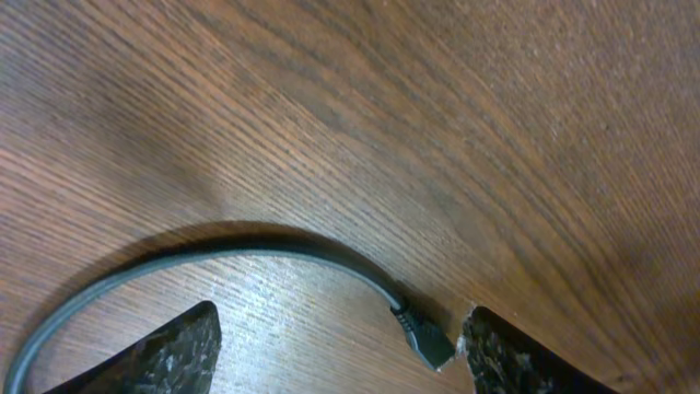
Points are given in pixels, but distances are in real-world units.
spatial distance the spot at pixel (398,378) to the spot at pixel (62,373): 5.4 in
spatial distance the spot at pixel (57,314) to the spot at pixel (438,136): 5.3 in
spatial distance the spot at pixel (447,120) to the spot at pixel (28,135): 4.6 in
